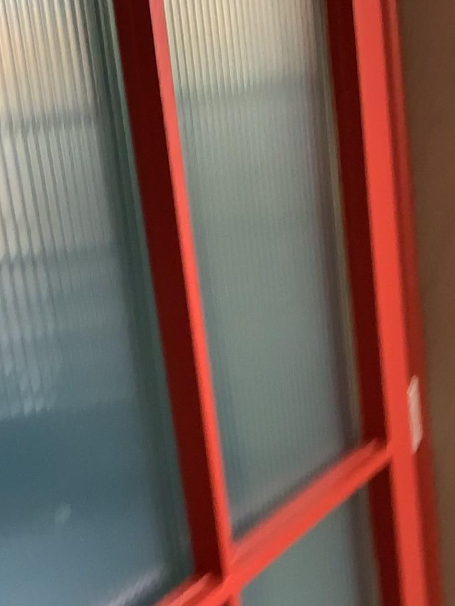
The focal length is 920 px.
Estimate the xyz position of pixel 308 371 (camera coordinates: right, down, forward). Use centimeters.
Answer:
(12, 11, 141)

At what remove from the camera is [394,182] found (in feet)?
4.17

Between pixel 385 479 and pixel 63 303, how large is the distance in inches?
23.4

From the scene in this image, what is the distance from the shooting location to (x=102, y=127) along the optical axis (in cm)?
81

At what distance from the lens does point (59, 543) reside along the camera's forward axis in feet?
2.40

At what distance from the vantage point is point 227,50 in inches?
53.8

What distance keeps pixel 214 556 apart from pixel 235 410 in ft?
1.63

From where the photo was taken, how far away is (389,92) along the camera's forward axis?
4.16 feet

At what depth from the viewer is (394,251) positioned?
1.24 meters

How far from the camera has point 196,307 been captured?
2.77ft

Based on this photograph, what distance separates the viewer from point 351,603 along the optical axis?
4.21 feet

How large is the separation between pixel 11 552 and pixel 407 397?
70 cm

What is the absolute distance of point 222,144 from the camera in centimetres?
141

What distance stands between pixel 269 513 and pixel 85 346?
338mm

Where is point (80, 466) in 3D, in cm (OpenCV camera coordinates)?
(-12, 14, 76)

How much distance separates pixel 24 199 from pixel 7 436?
0.19 meters

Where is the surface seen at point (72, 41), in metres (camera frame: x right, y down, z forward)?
(-0.13, -0.21, 0.77)
